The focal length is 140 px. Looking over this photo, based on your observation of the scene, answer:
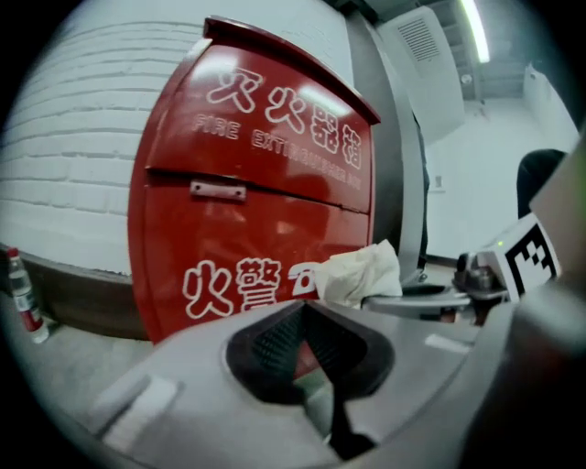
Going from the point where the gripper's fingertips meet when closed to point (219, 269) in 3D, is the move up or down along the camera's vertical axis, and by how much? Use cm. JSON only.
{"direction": "up", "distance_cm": 2.0}

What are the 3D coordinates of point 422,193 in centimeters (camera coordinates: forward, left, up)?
(53.1, -61.8, 19.2)

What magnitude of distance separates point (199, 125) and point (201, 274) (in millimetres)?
128

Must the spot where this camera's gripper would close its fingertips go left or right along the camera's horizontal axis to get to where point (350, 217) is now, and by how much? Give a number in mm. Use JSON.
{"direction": "right", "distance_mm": 74}

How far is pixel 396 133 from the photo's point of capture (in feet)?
1.186

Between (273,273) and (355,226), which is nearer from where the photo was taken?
(273,273)

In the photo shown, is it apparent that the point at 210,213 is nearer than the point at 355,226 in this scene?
Yes

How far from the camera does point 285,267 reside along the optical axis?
0.485 ft

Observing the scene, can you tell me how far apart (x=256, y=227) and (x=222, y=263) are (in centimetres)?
4.5

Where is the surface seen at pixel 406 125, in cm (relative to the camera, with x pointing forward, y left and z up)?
(40.8, -47.1, 46.1)

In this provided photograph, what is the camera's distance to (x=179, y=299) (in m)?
0.091

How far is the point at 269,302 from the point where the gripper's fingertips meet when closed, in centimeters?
5.4

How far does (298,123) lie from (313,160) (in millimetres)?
49

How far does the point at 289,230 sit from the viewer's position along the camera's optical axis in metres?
0.148

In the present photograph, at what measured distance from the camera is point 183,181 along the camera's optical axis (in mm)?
89

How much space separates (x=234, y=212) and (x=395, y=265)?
171mm

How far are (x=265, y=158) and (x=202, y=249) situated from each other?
101 millimetres

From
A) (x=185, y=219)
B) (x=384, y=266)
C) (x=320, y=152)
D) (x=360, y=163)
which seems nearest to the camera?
(x=185, y=219)

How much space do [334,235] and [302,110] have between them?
171mm

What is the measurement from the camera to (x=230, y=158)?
4.07 inches

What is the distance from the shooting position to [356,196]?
0.210m

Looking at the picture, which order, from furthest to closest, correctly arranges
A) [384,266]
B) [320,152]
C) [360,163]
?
1. [360,163]
2. [320,152]
3. [384,266]

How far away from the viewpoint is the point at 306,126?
0.143 meters

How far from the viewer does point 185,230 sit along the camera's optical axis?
0.307 feet

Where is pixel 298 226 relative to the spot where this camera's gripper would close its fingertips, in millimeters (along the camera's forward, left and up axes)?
(43, 8, 60)

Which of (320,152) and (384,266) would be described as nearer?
(384,266)

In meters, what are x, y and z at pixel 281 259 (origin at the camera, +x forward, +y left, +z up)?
(0.144, 0.017, -0.029)
